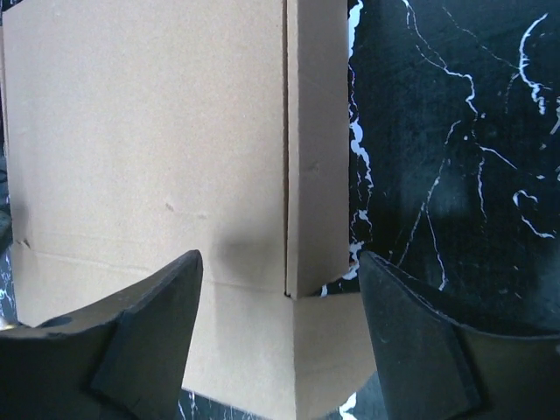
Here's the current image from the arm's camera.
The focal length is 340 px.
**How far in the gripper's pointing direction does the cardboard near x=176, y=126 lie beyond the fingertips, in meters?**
0.059 metres.

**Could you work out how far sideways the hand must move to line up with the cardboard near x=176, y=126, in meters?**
Left: 0.050 metres.

